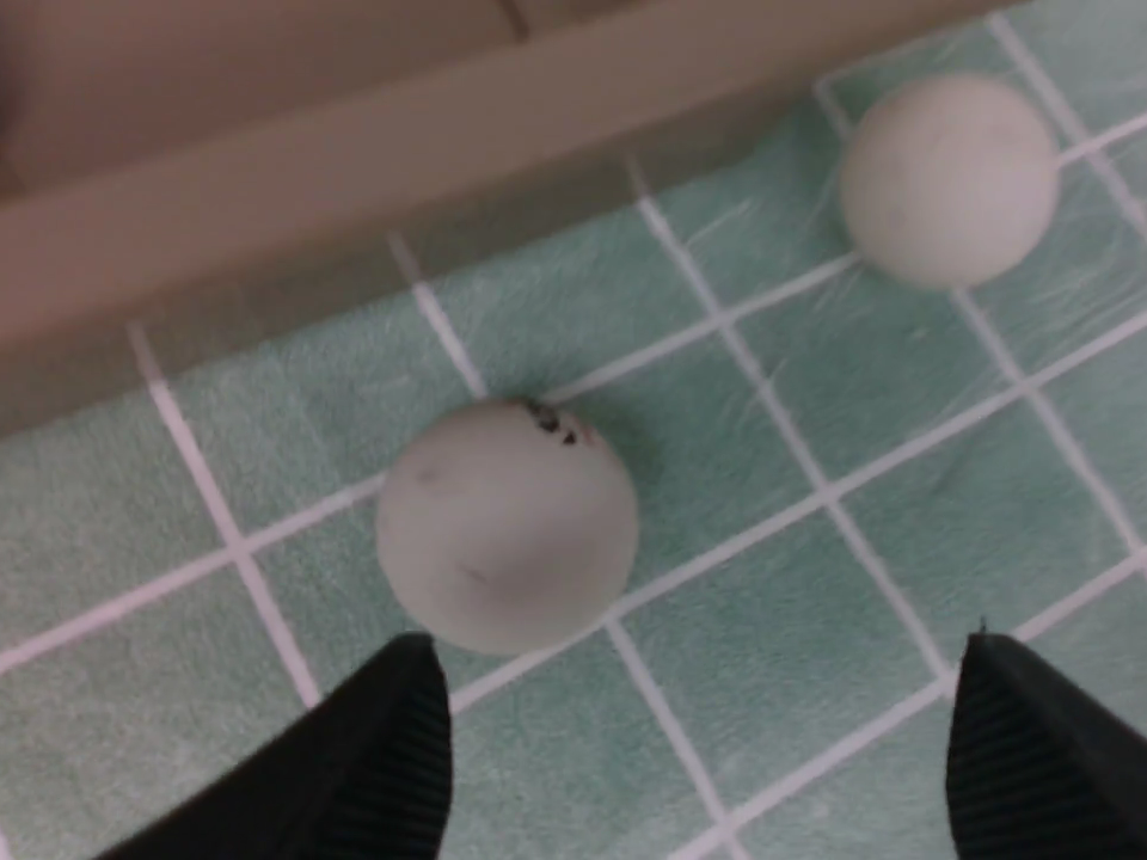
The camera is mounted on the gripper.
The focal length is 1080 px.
How much is the width of the plain ball at pixel (950,165)?
0.039m
Quick one: depth of the plain ball at pixel (950,165)?
0.189m
